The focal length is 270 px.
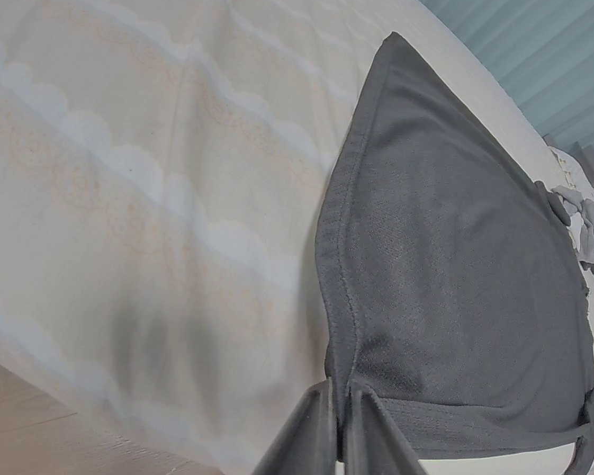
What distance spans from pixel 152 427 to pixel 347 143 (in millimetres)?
179

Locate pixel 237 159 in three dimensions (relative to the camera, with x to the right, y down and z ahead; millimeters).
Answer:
(-29, -37, 130)

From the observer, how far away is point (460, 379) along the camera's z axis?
0.14 m

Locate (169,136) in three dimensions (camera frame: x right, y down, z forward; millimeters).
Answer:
(-58, -45, 116)

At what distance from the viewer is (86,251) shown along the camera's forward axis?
0.09 m

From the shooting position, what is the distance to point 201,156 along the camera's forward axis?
0.395 ft

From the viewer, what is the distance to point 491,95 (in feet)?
2.01

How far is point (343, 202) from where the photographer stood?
0.14m

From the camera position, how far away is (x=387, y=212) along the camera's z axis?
0.16 meters

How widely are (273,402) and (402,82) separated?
1.004 feet

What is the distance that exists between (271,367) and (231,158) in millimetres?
93

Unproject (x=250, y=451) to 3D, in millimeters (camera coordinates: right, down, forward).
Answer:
(-21, 83, 91)

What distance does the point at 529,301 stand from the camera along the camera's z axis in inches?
8.79

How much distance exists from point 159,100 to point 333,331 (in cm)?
13.3

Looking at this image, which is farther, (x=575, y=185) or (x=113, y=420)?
(x=575, y=185)

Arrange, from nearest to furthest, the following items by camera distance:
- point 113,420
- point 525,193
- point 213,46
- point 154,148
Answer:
1. point 113,420
2. point 154,148
3. point 213,46
4. point 525,193

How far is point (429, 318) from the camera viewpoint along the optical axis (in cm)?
14.7

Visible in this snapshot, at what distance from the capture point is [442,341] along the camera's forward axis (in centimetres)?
14.6

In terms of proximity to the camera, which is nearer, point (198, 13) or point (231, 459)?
point (231, 459)

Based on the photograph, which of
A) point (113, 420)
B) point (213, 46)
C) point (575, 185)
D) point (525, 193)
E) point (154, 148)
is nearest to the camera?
point (113, 420)

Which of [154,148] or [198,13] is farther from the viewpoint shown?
[198,13]

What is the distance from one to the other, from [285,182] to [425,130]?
6.96 inches

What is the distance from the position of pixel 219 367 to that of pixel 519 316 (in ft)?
0.87
